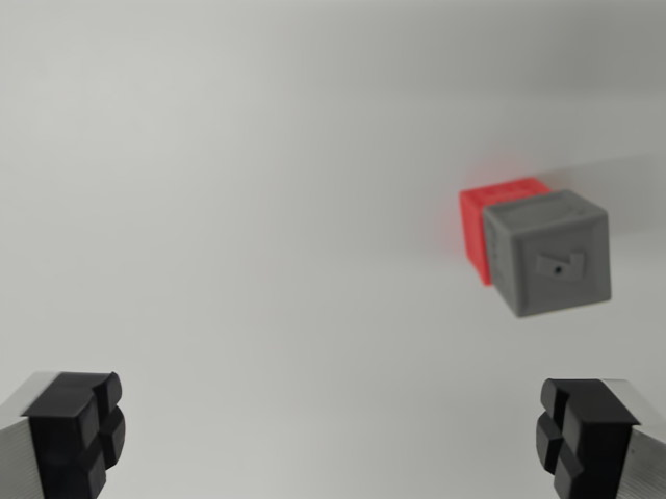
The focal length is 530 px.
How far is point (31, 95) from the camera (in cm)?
36.6
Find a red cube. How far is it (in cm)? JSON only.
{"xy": [476, 226], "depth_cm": 36.0}
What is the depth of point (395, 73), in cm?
36.3
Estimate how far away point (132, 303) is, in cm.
42.2
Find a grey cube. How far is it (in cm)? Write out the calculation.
Position in the image: (548, 255)
Endpoints: (489, 263), (609, 241)
Apparent size = √((609 − 489)² + (263 − 241)²) = 122 px
True size ≈ 7.2 cm
Depth = focal length × true size ÷ apparent size = 530 × 7.2 ÷ 122 = 31.3 cm
